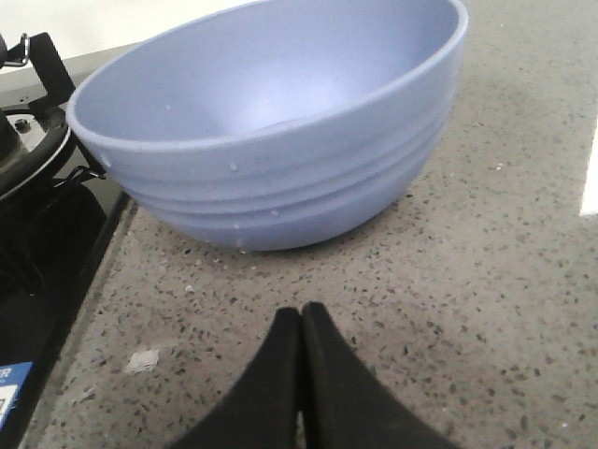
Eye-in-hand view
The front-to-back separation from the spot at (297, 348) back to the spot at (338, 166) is 4.2 centimetres.
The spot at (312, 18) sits 24.0 centimetres from the camera.
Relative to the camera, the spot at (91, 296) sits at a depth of 19.4 centimetres.
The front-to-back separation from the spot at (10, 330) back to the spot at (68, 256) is 3.2 centimetres.
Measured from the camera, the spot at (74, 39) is 52.3 centimetres away.
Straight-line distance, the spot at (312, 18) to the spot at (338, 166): 13.9 centimetres.
